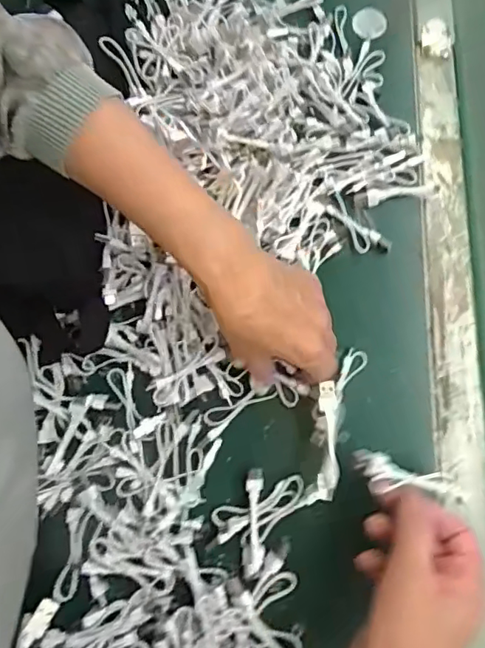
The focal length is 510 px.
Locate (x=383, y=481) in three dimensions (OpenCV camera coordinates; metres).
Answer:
(0.102, 0.099, 0.364)

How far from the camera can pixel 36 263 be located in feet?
1.463

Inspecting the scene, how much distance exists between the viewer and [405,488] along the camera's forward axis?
1.188 feet

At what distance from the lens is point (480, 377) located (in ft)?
1.390

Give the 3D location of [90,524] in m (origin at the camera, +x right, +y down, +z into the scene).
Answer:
(-0.105, 0.139, 0.437)

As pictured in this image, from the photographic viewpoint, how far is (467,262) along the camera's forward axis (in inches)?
16.96

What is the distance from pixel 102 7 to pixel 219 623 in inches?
20.75

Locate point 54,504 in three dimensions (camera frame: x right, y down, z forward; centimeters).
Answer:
(-13.2, 12.4, 44.0)

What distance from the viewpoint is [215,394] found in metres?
0.446

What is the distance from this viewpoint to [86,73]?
0.324 meters

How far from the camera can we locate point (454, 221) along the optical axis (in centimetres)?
43.9

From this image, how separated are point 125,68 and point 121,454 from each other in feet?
1.054

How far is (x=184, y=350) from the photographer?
434mm

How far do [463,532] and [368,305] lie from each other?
0.219 meters

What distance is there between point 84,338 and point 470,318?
0.331 m

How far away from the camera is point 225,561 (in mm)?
429

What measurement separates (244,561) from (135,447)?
0.118 meters
